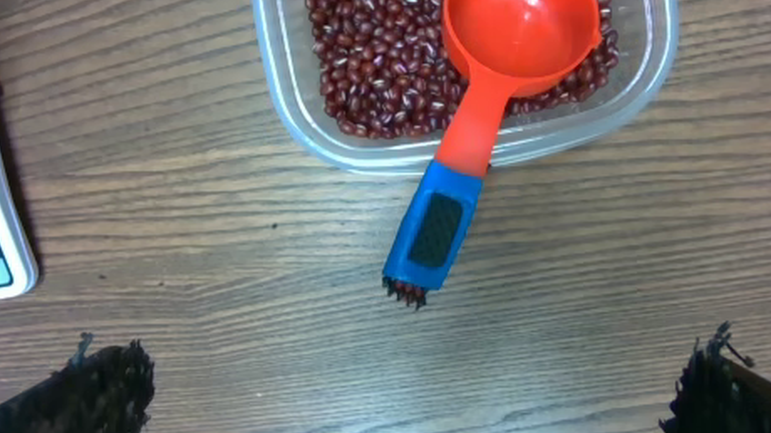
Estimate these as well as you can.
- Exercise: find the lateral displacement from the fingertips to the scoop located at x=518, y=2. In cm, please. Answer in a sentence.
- Measured sideways from the fingers, the position of the scoop located at x=518, y=2 is 4.3 cm to the right.
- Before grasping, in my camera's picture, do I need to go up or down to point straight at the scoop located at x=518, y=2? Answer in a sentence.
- In my own camera frame, to point at the scoop located at x=518, y=2 I have to go up.
